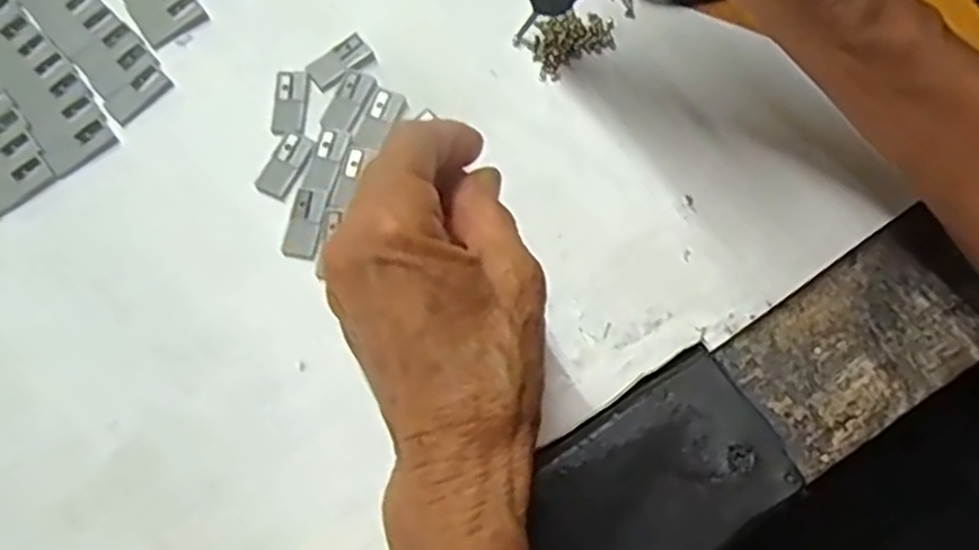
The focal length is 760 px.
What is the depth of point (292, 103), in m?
0.316
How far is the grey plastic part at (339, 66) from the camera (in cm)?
32.4
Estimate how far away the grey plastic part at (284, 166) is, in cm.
30.7
